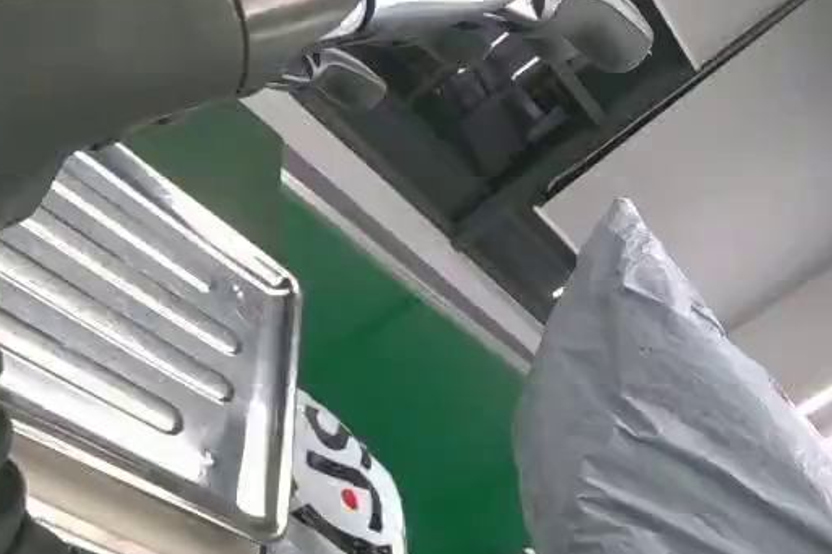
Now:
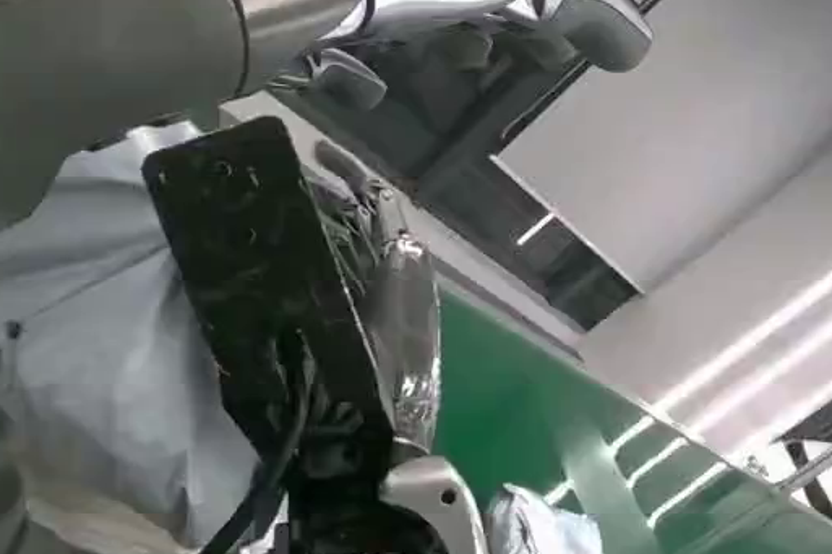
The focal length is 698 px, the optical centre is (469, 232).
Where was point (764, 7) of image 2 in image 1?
[824, 83]
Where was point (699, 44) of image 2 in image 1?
[755, 115]
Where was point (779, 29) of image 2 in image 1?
out of view
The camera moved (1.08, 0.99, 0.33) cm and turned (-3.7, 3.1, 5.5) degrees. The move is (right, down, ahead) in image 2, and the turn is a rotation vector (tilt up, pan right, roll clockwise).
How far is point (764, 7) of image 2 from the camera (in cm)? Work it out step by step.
In image 1: (824, 83)
Lens distortion: small
Corrected for the turn = (824, 83) rotated by (3.7, -3.1, -5.5) degrees = (766, 8)
Disparity in x = 766 - 764 = 2 px, too small to triangulate
Depth: about 285.0 cm
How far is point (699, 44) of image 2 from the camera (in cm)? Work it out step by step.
In image 1: (755, 115)
Lens distortion: small
Corrected for the turn = (755, 115) rotated by (3.7, -3.1, -5.5) degrees = (701, 46)
Disparity in x = 701 - 699 = 2 px, too small to triangulate
Depth: about 289.1 cm
